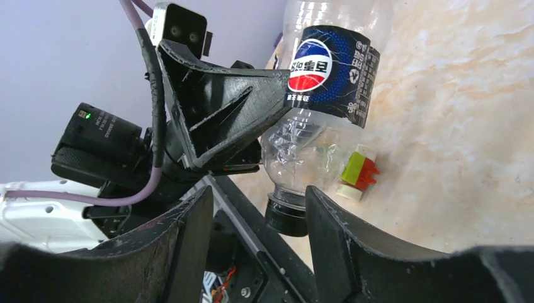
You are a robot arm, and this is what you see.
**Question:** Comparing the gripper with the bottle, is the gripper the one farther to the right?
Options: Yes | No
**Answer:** No

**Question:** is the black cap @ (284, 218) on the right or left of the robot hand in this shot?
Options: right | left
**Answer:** right

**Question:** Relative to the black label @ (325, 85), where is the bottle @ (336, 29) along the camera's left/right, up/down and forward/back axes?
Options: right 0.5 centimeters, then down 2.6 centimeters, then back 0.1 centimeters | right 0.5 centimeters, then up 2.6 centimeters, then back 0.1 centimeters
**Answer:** right 0.5 centimeters, then up 2.6 centimeters, then back 0.1 centimeters

